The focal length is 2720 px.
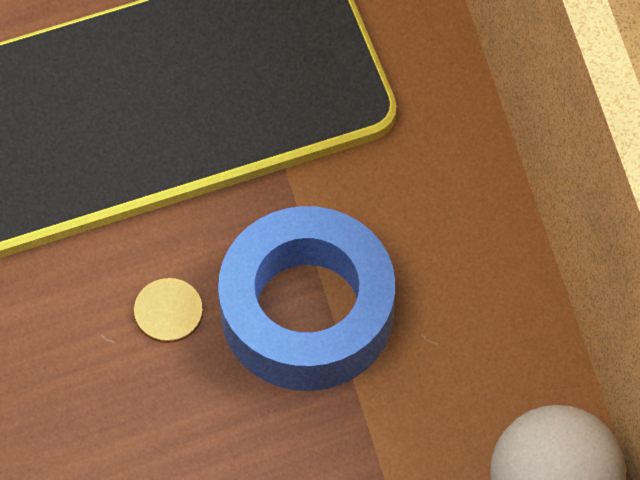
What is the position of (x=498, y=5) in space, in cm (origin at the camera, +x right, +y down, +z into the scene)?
(5.5, -7.3, 84.3)

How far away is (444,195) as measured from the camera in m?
0.862

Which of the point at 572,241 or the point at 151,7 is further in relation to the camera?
the point at 151,7

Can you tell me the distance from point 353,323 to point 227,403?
0.047 m

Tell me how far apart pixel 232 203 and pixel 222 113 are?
0.096 feet

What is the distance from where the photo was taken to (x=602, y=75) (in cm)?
74.3

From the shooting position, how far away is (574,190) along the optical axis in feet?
2.623

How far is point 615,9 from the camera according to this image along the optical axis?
2.917ft

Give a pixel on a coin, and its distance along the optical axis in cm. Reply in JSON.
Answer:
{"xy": [168, 310], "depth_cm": 84.3}

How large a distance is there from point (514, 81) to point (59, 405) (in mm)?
173

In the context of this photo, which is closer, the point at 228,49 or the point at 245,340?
the point at 245,340

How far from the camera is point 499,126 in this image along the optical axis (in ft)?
2.864

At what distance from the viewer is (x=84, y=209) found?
0.851m

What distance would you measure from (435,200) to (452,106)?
3.5 centimetres

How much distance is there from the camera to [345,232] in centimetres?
83.5

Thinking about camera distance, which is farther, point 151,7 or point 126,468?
point 151,7

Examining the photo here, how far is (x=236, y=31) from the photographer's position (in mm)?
880

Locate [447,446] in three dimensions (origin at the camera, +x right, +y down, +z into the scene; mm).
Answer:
(39, 63, 824)
